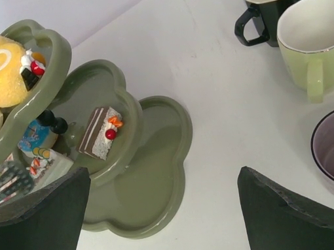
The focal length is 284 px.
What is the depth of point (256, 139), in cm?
40.9
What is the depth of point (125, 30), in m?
0.663
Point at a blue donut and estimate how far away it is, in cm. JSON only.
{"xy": [34, 136], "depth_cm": 36.5}
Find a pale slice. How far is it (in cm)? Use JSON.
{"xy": [47, 163], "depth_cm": 36.1}
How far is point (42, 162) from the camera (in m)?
0.359
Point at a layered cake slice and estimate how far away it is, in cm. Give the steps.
Pixel: (99, 132)
Edge pixels: (91, 157), (111, 108)
Apparent size = √((111 - 91)² + (157 - 108)²) = 53 px
Physical size ≈ 6.6 cm
Depth = focal length × physical size / apparent size = 284 × 6.6 / 53 = 35.4 cm
